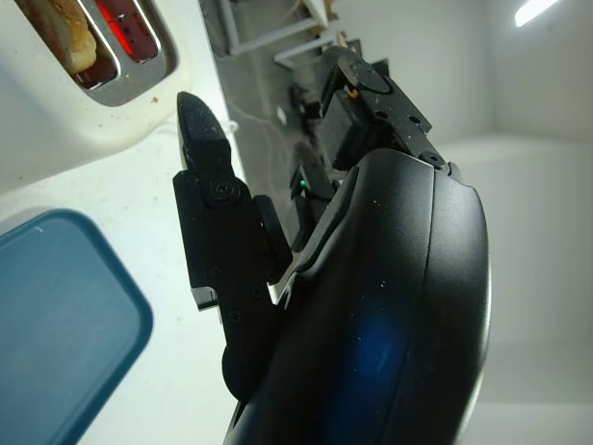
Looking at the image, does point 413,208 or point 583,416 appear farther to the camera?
point 583,416

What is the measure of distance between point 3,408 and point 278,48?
3.185m

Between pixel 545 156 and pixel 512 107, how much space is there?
27.11 inches

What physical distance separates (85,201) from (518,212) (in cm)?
343.0

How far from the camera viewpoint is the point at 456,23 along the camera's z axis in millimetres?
2861

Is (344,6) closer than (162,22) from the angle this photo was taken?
No

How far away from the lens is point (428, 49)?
9.830ft

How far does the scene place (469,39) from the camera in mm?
2871

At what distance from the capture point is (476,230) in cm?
7.2

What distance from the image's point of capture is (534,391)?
283.0 centimetres

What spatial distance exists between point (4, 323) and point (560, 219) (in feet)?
11.981

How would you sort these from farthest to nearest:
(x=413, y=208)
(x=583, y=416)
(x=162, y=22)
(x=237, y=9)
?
(x=583, y=416) → (x=237, y=9) → (x=162, y=22) → (x=413, y=208)

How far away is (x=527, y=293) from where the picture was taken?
298.2 centimetres

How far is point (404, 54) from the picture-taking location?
3.065 meters

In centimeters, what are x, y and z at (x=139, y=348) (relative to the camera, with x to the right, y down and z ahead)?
(-16.0, 12.8, 29.0)

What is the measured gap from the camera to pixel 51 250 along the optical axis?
0.752 feet

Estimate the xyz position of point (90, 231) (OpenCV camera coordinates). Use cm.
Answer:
(-19.0, 0.9, 25.9)

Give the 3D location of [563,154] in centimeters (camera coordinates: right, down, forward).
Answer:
(234.4, -59.7, 258.5)

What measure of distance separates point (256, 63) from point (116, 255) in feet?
8.413

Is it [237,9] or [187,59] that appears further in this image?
[237,9]

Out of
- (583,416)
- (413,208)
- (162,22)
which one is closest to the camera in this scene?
(413,208)

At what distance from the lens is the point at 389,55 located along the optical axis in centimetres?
311.1

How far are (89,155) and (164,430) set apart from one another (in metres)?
0.327
